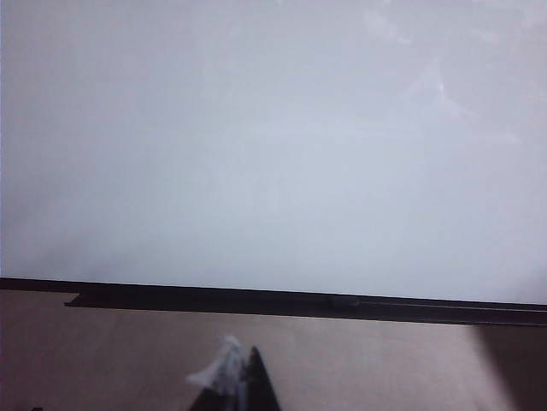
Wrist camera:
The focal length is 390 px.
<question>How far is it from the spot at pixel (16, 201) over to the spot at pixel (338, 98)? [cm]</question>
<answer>Measured point to point, the spot at pixel (16, 201) and the spot at pixel (338, 98) are 37.1 cm apart.</answer>
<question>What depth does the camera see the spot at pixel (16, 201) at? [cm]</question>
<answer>The spot at pixel (16, 201) sits 43.7 cm from the camera.</answer>
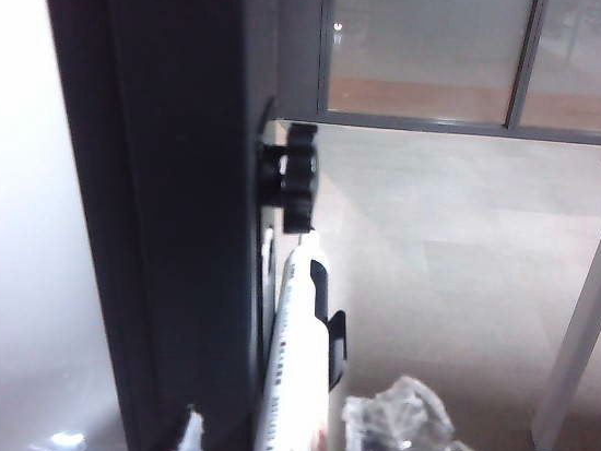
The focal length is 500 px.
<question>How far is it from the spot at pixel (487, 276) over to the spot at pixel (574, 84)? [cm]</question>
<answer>Measured point to point, the spot at pixel (487, 276) and the spot at pixel (574, 84) are 144.7 cm apart.</answer>
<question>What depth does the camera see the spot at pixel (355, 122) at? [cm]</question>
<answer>The spot at pixel (355, 122) sits 270.4 cm from the camera.</answer>
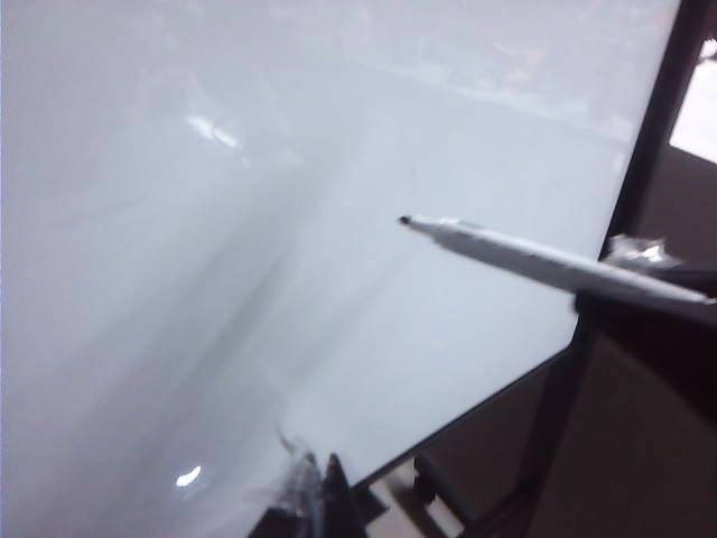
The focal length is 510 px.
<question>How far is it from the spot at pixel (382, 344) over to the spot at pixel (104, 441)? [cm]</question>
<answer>Measured point to point, the spot at pixel (382, 344) and the spot at pixel (104, 441) are 20.0 cm apart.</answer>
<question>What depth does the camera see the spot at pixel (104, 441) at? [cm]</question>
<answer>The spot at pixel (104, 441) sits 29.3 cm from the camera.</answer>
